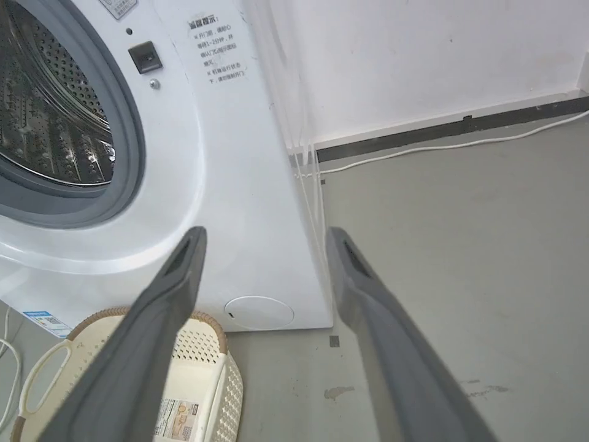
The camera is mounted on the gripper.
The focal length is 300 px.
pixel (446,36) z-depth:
68.3 cm
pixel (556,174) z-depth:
68.4 cm
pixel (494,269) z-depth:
56.5 cm
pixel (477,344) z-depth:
48.3 cm
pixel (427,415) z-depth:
5.8 cm
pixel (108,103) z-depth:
25.9 cm
